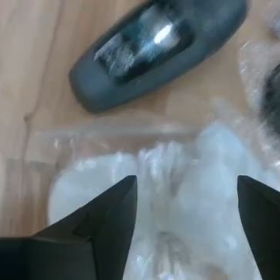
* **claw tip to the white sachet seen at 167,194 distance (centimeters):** 3.0
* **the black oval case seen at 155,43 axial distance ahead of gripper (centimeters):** 4.6
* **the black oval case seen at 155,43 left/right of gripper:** left
